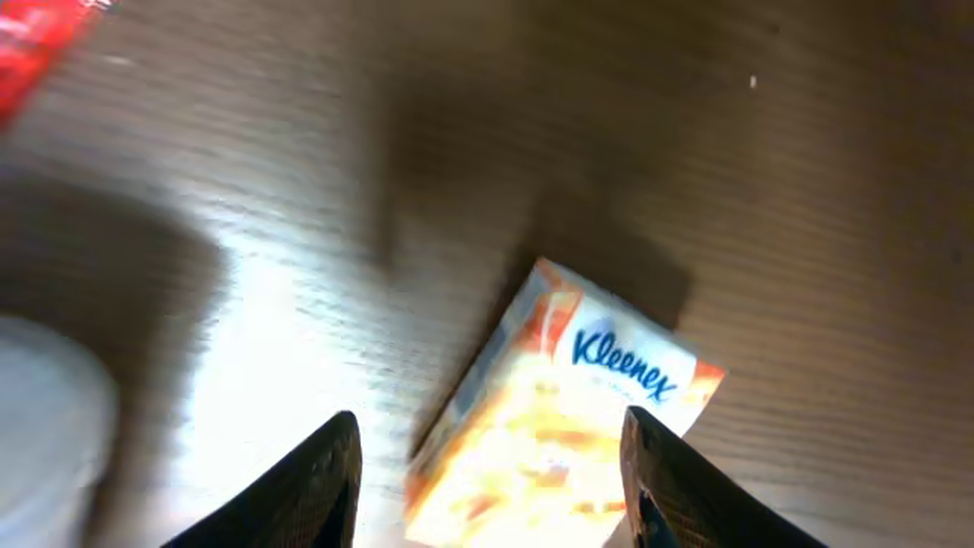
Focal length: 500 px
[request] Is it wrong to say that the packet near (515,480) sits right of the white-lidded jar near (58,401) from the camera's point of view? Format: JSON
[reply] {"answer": "no"}
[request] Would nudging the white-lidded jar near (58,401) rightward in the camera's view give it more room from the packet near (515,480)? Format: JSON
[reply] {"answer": "no"}
